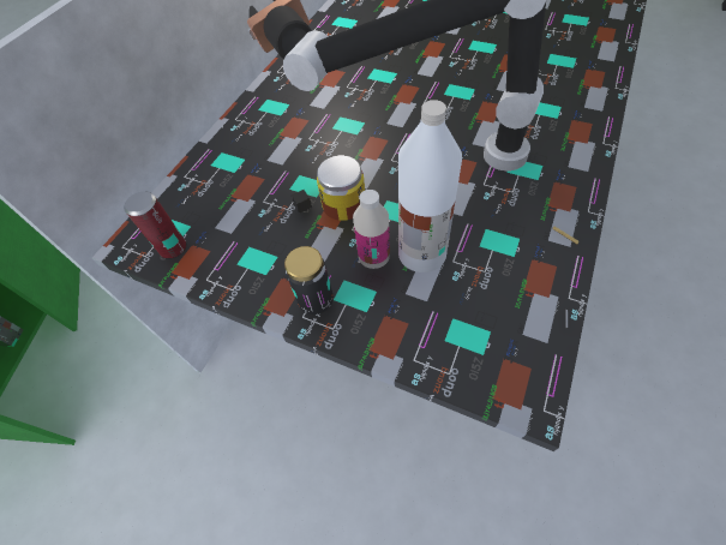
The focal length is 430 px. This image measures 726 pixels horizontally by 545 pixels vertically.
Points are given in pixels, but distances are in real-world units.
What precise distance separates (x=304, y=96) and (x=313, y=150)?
0.649 feet

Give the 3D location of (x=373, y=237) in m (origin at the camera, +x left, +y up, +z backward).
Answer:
(-0.018, 0.057, -0.704)

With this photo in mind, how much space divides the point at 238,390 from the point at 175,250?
0.71 m

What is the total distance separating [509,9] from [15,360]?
69.64 inches

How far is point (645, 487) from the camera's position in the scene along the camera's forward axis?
1.17 metres

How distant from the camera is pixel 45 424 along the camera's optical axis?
4.514 ft

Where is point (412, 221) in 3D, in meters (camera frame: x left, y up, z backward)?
(-0.075, 0.078, -0.662)

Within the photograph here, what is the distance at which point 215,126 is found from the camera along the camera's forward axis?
102.7cm

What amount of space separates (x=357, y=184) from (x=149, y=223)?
36.2 cm

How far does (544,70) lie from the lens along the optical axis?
105.9 cm

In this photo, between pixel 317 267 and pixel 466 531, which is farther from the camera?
pixel 466 531

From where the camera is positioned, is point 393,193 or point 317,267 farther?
point 393,193

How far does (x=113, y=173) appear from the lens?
89.2cm

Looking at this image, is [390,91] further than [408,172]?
Yes

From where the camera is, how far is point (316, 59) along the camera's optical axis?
714mm

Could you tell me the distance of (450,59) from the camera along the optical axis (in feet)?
3.64

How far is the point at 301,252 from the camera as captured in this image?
0.66 meters
